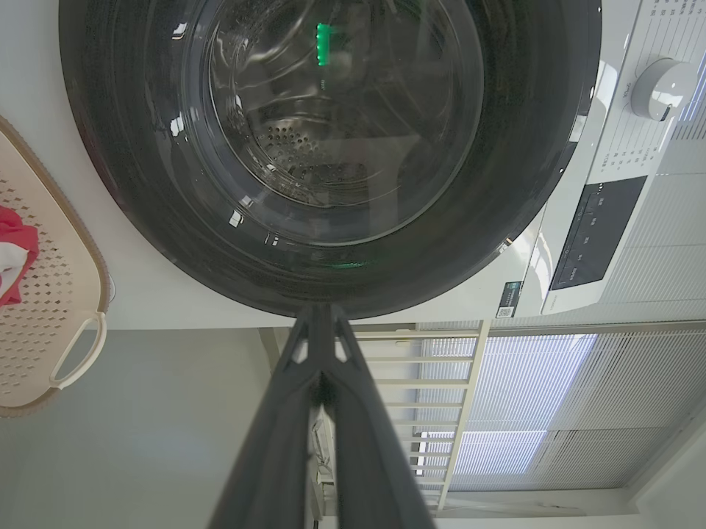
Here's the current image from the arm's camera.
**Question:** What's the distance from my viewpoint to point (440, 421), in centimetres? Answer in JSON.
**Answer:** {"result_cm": 212.7}

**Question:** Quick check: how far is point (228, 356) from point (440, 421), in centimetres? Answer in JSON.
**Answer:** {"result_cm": 142.4}

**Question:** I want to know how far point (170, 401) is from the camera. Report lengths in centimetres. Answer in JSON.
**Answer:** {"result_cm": 88.7}

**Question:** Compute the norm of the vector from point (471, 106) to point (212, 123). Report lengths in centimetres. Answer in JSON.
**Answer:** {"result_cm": 29.3}

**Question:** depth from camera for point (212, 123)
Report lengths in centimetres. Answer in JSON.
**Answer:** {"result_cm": 41.5}

